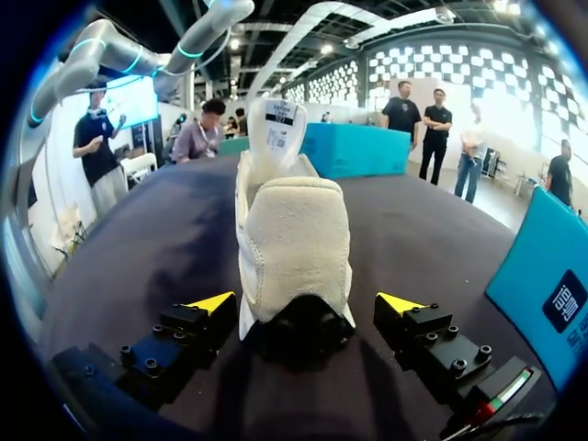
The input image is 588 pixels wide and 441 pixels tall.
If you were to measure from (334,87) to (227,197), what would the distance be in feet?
22.177

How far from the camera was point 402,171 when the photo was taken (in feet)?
1.845

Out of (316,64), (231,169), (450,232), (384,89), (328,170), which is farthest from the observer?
(316,64)

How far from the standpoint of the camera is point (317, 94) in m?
5.773

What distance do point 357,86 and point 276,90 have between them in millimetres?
3290

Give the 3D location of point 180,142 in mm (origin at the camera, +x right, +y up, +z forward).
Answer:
(-1084, 714, 1292)

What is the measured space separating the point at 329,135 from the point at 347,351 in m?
0.438

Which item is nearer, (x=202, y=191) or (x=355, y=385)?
(x=355, y=385)

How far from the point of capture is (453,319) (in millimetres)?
133

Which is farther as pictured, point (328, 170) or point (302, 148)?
point (302, 148)

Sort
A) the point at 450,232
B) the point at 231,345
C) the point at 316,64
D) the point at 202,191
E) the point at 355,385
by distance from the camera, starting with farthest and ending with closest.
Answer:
the point at 316,64
the point at 202,191
the point at 450,232
the point at 231,345
the point at 355,385

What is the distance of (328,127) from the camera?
421 millimetres

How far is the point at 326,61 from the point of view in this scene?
4.870 meters

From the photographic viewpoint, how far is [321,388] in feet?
0.321

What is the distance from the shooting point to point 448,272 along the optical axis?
0.619 feet

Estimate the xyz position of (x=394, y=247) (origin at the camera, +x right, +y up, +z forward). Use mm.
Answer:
(116, -29, 236)

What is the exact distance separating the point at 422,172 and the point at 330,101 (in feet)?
15.273

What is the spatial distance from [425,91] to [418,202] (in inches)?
195.03

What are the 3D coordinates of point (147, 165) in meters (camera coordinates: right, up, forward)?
(-1.714, 0.648, 1.483)

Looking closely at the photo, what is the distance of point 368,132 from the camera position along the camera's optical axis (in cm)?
44.1

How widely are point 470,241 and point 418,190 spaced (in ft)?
0.751

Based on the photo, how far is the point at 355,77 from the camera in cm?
459.5

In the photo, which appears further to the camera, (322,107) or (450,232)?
(322,107)
